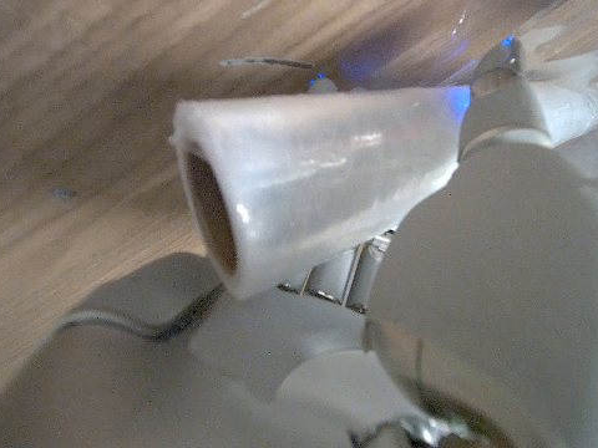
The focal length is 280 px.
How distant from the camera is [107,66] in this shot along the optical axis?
9.4 cm

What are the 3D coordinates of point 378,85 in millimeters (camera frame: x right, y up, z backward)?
(42, 68, -144)

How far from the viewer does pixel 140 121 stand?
0.11m

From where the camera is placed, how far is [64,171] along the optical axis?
118 millimetres

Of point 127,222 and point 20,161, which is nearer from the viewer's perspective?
point 20,161

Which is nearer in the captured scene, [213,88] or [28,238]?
[213,88]

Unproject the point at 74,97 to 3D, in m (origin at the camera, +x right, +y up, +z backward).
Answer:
(-0.069, 0.036, -0.099)

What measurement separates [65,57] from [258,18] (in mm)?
56

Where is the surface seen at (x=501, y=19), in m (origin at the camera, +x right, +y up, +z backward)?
(0.108, 0.101, -0.138)

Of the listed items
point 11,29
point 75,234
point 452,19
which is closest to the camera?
point 11,29

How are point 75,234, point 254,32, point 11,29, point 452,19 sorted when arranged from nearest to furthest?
point 11,29, point 254,32, point 452,19, point 75,234

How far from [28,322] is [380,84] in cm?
25.5

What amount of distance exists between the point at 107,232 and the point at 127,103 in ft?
0.25

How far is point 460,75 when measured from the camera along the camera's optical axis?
16.1cm

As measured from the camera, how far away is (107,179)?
12.9cm

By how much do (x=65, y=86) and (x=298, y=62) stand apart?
0.250 feet

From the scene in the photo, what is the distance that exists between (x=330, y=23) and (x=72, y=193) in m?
0.12

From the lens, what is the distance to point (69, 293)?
0.622ft

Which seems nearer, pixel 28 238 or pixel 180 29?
pixel 180 29

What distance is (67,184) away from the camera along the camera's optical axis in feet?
0.41

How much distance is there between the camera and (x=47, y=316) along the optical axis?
0.667 feet

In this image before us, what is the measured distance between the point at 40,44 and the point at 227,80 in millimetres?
49

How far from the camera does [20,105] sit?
9.5 centimetres
